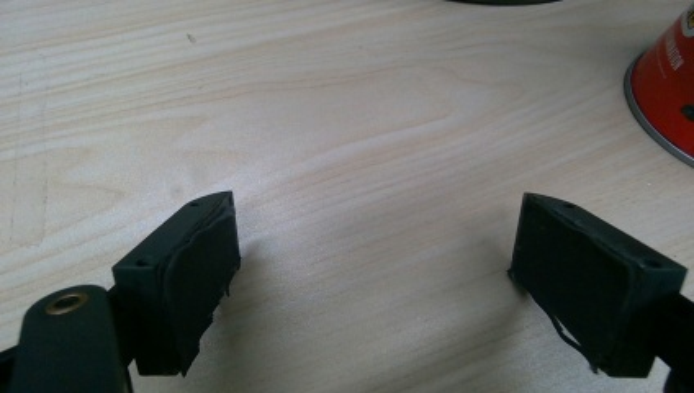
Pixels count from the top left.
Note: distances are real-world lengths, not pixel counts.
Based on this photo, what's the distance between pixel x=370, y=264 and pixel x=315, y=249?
17 mm

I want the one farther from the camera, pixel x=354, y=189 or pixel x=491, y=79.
pixel x=491, y=79

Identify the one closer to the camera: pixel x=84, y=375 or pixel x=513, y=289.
pixel x=84, y=375

